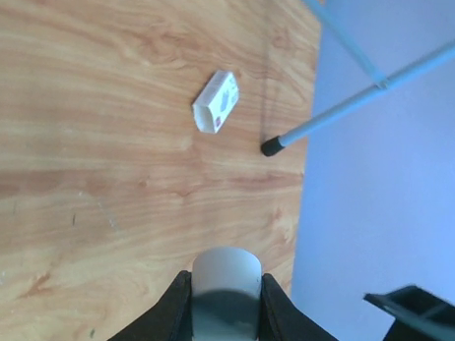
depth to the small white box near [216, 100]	37.2 cm
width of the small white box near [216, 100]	3.2 cm
